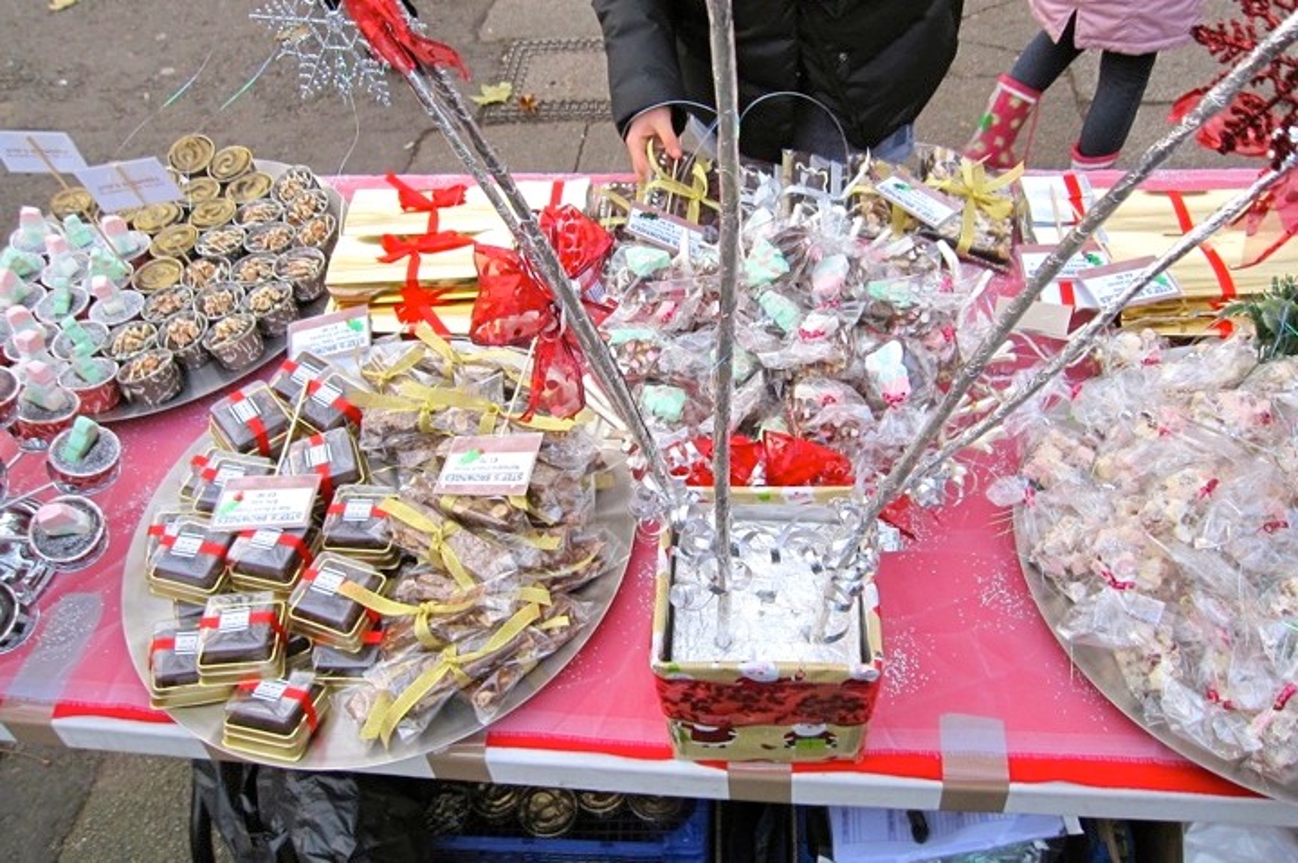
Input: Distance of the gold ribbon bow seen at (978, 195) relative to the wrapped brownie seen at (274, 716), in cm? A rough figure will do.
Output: Approx. 80 cm.
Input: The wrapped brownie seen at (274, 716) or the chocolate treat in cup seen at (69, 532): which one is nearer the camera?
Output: The wrapped brownie.
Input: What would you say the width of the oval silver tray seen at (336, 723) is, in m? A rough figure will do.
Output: Approx. 0.37 m.
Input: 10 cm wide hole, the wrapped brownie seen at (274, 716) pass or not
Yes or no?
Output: Yes.
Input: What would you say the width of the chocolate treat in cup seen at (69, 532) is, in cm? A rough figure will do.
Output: Approx. 6 cm.
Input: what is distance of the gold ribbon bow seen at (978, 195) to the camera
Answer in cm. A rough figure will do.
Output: Approx. 133 cm.
